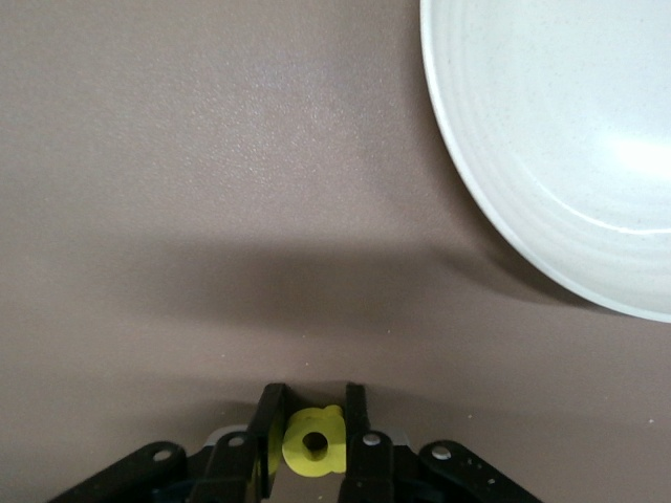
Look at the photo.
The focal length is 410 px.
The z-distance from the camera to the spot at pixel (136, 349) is 15 centimetres.
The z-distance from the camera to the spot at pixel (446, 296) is 16 centimetres.
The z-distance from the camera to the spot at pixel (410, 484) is 11 centimetres.
